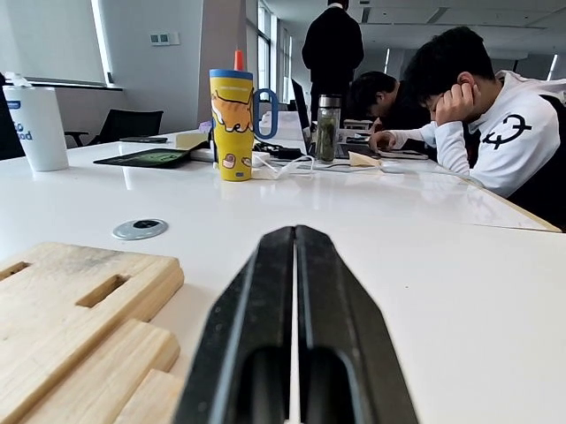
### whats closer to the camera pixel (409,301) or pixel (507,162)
pixel (409,301)

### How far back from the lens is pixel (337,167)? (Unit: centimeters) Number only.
74.0

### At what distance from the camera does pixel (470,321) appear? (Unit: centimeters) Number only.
20.4

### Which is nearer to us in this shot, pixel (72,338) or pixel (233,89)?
pixel (72,338)

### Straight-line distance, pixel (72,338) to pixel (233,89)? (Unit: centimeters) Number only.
47.4

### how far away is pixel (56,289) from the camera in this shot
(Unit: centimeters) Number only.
18.0

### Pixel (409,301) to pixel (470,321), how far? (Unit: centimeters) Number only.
4.3

